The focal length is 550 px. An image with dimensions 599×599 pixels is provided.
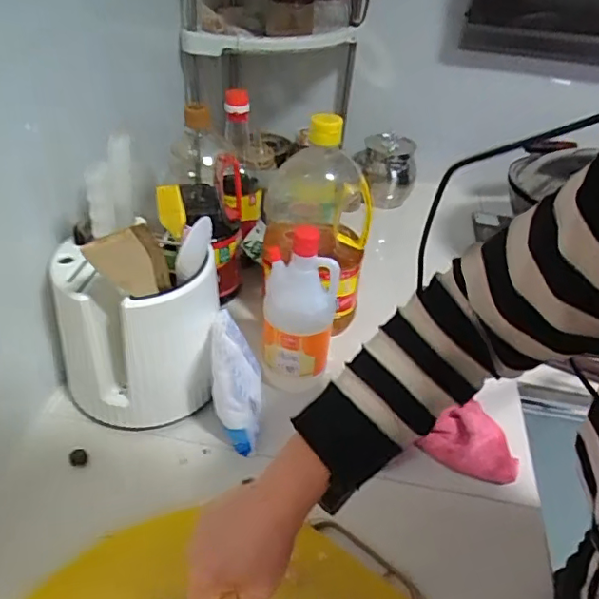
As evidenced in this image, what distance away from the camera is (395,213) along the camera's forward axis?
45.44 inches

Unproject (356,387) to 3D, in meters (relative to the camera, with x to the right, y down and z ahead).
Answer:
(0.043, 0.067, 0.415)

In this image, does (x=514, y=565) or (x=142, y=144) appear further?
(x=142, y=144)

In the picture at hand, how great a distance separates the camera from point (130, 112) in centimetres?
120.6

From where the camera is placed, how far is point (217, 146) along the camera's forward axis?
30.03 inches

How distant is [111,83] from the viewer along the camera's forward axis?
1080 mm

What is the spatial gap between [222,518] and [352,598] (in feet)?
0.685

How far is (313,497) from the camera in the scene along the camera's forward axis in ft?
1.304

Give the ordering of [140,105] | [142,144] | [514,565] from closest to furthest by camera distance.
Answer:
[514,565] < [140,105] < [142,144]

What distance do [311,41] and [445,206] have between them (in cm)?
49.0

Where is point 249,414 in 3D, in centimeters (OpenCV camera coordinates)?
(-5.7, 13.1, 62.2)

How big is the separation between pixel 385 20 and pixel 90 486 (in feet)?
3.191

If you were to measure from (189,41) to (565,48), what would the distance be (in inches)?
27.94

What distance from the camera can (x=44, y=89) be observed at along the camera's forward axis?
3.492 feet

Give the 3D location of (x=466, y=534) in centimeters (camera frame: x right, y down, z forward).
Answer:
(17.9, 25.3, 58.7)

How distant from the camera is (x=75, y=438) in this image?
25.10 inches

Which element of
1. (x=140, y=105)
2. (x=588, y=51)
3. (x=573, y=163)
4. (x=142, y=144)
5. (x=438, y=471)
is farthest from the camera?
(x=142, y=144)

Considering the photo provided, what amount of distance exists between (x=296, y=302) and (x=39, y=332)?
32.5cm

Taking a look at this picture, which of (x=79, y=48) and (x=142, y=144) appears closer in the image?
(x=79, y=48)

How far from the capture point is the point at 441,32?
1151 millimetres

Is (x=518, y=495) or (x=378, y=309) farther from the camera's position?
(x=378, y=309)

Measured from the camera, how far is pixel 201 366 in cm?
65.2

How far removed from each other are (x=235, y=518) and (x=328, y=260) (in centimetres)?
31.4
